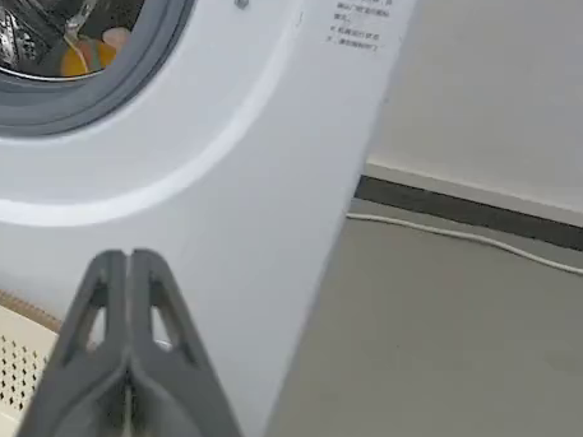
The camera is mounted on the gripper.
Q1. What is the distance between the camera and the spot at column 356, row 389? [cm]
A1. 78.0 centimeters.

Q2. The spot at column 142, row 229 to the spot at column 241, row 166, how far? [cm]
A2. 10.7 centimeters.

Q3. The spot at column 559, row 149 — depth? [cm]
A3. 100.5 centimeters.

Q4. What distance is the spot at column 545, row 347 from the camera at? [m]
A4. 0.913 meters.

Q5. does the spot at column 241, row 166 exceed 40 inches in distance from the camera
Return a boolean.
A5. False

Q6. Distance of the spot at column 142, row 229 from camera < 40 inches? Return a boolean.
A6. True

